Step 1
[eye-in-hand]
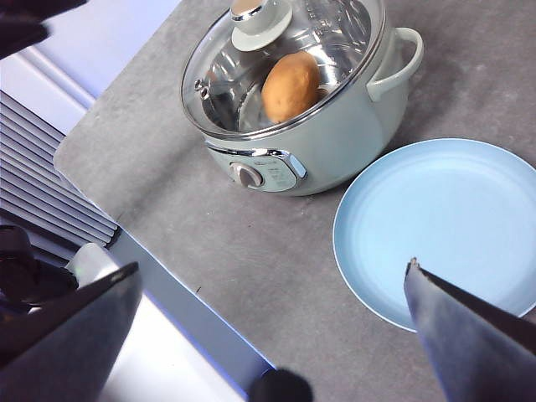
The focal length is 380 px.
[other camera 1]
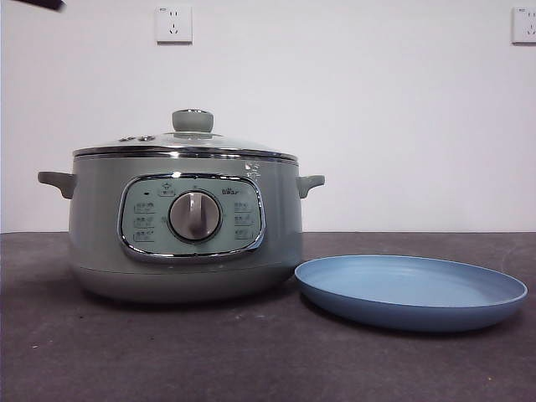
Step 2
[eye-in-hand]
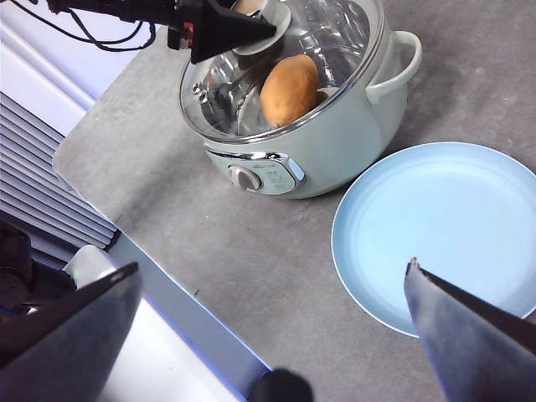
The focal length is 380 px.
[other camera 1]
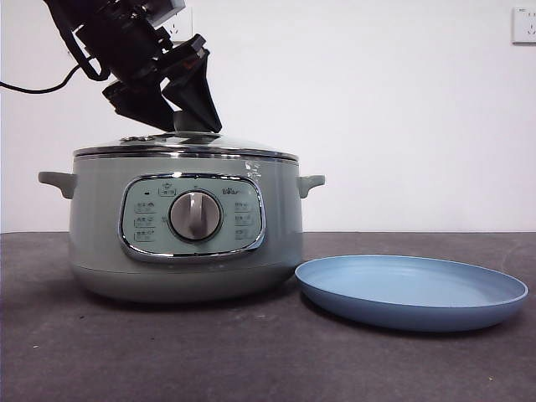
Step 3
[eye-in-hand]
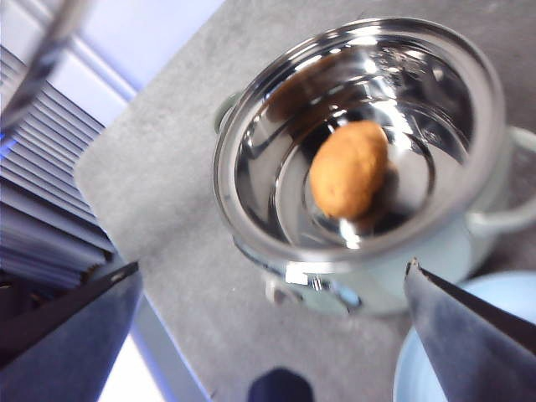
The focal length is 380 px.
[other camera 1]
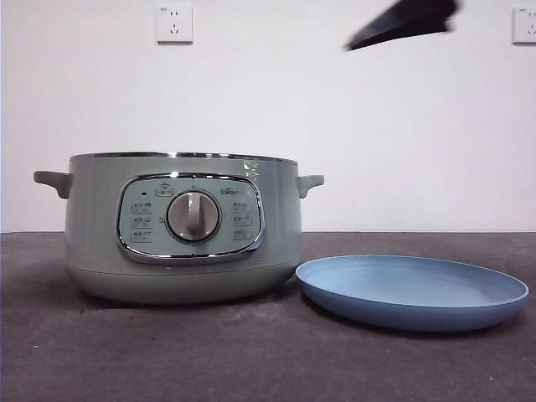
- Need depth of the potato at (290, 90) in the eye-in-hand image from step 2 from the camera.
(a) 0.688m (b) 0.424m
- (b) 0.424m
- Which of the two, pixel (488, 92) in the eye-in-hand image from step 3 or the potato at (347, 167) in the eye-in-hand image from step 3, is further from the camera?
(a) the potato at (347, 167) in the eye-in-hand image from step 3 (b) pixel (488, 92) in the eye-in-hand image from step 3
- (a) the potato at (347, 167) in the eye-in-hand image from step 3
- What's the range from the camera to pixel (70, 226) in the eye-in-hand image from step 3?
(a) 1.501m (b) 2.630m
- (a) 1.501m
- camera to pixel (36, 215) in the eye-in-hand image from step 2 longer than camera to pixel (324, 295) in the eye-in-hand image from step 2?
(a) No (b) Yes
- (b) Yes
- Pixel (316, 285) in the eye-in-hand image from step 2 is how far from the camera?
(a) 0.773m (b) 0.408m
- (b) 0.408m
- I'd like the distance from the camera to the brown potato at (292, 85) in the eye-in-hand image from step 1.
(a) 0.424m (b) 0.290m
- (a) 0.424m
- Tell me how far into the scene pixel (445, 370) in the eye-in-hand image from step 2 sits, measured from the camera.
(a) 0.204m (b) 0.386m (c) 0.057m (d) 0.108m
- (d) 0.108m
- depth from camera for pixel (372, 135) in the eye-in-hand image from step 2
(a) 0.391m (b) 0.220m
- (a) 0.391m
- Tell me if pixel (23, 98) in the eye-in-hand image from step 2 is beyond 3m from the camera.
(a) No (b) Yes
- (a) No
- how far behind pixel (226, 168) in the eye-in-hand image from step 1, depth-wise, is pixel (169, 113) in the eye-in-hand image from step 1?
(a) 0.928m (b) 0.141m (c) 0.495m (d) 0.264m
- (d) 0.264m
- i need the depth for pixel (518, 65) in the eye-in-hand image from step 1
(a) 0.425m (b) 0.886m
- (a) 0.425m
